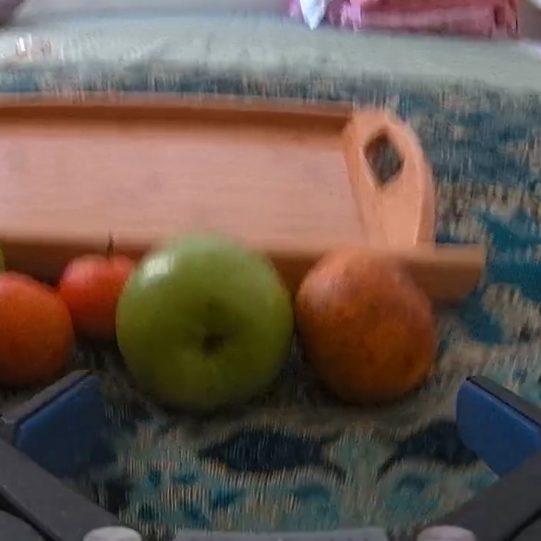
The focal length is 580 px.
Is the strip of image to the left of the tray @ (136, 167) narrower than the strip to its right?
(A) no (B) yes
B
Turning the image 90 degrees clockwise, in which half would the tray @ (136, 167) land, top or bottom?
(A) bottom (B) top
B
